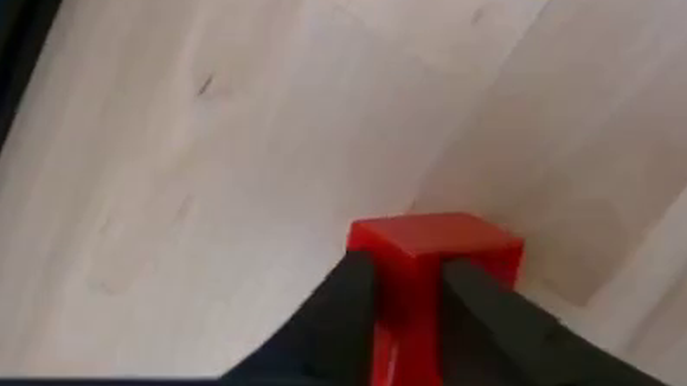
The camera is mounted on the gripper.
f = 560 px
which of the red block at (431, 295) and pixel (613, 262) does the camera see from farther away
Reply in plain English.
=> The more distant is pixel (613, 262).
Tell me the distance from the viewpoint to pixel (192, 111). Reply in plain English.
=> Somewhere near 0.134m.
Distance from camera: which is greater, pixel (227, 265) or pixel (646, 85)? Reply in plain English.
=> Probably pixel (227, 265).
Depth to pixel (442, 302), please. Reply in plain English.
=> Around 0.093m.
